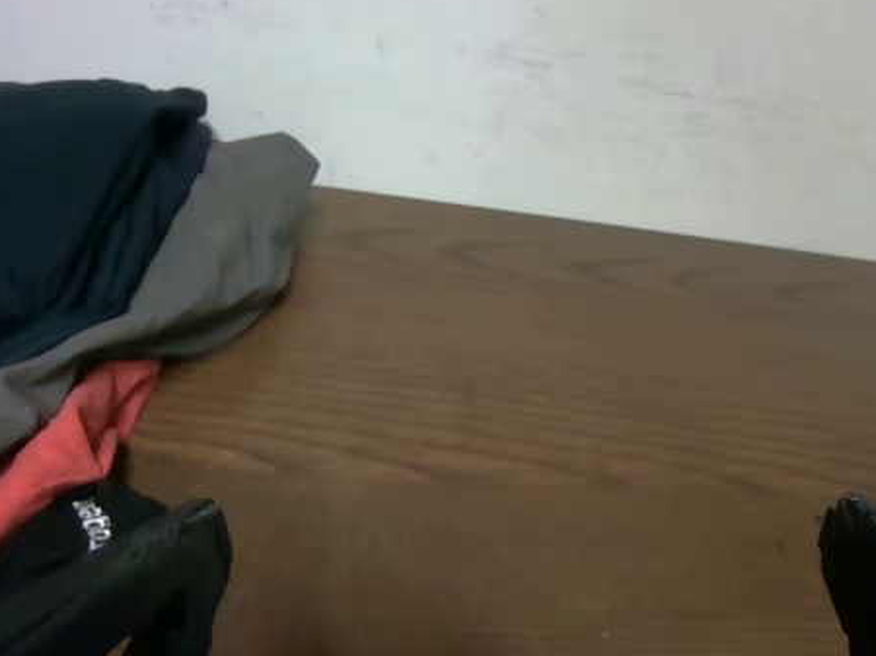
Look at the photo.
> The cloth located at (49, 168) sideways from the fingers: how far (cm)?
left 27.6
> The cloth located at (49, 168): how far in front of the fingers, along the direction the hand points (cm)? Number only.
28.7
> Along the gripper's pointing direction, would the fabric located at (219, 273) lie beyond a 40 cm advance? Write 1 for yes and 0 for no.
0
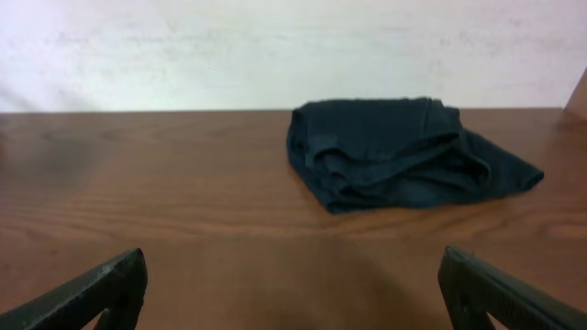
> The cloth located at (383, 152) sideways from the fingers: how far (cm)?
right 12.2
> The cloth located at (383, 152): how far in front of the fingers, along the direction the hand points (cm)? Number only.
29.5
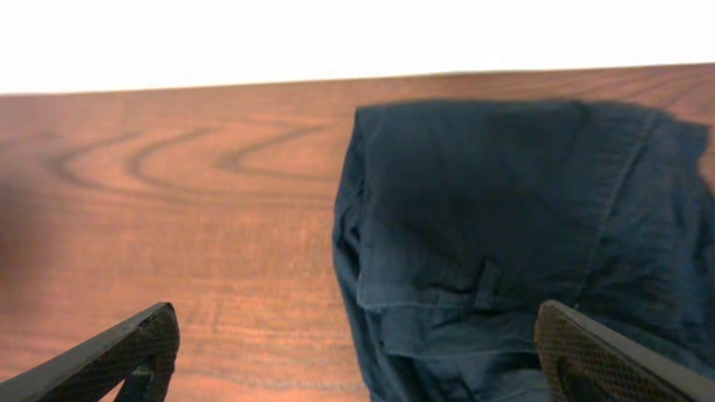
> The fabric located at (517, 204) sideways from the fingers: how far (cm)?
right 12.1
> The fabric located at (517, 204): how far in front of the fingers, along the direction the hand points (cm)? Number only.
17.2
